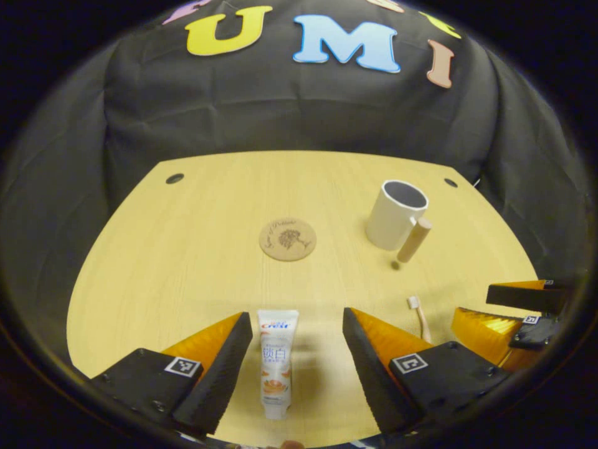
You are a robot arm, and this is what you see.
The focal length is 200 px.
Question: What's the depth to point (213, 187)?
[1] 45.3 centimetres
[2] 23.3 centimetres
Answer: 1

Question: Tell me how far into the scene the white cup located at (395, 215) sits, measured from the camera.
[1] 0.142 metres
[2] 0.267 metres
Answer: 2

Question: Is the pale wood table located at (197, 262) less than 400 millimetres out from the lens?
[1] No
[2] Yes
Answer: 2

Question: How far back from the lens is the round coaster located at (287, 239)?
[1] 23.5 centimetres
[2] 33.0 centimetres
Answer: 2

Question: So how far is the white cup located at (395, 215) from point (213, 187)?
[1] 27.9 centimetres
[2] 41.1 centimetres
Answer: 2

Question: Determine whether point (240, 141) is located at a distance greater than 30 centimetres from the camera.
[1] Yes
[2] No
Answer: 1

